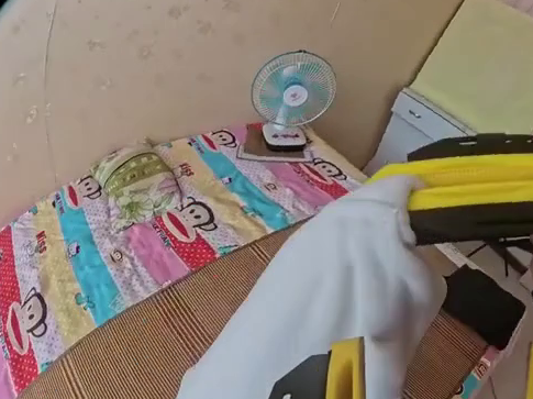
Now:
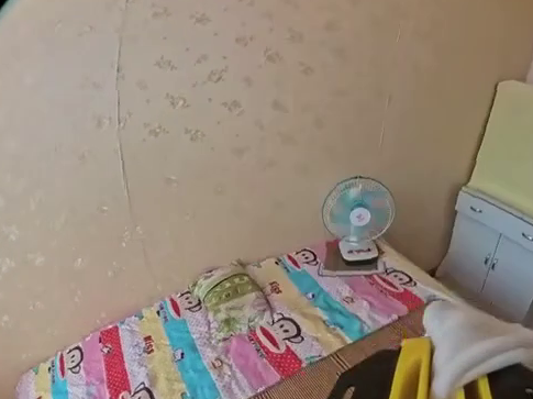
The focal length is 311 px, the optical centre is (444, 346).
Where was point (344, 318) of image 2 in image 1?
[264, 205]
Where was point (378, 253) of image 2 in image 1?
[306, 141]
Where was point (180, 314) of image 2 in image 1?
[78, 203]
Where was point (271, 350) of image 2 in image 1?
[180, 238]
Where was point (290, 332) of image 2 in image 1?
[202, 218]
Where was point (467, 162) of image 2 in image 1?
[414, 65]
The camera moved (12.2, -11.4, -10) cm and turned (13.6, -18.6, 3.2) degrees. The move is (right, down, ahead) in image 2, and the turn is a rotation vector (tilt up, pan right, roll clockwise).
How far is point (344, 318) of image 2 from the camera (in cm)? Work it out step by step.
Same point in image 1: (264, 205)
Lens distortion: too large to triangulate
Depth by eye ≈ 136.3 cm
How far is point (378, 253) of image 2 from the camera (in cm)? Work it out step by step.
Same point in image 1: (306, 141)
Lens distortion: too large to triangulate
Depth by eye ≈ 177.8 cm
